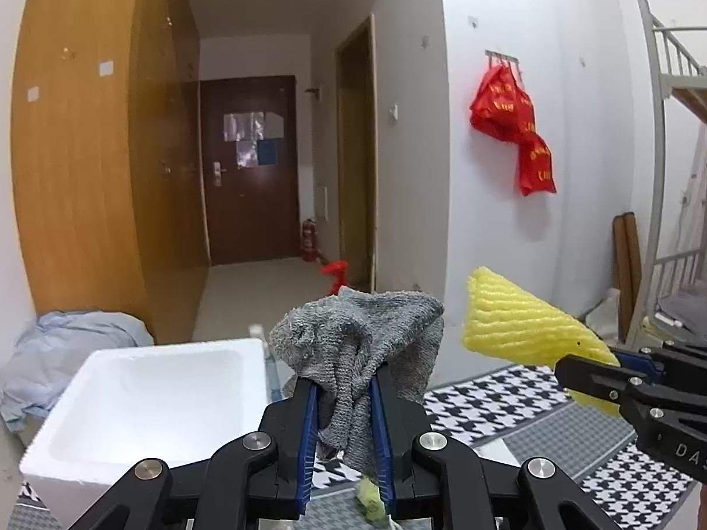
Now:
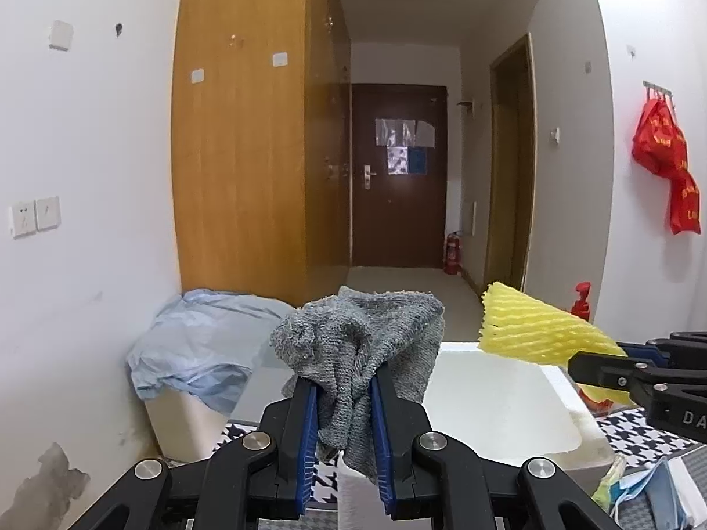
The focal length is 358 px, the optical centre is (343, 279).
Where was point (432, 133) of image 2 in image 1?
[281, 123]
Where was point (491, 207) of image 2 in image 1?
[340, 190]
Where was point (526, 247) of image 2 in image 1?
[374, 225]
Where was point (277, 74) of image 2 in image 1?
[104, 82]
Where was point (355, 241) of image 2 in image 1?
[212, 239]
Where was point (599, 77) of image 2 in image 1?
[436, 50]
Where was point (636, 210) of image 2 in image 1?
[479, 176]
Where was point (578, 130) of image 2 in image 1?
[415, 105]
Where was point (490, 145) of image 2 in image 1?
[336, 129]
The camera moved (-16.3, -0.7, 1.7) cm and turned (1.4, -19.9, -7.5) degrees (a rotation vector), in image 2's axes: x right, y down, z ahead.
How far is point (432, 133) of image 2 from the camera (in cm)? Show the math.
Same point in image 1: (281, 123)
Lens distortion: too large to triangulate
Estimated depth: about 355.7 cm
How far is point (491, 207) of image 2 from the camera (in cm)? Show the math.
Same point in image 1: (340, 190)
Lens distortion: too large to triangulate
Estimated depth: about 271.8 cm
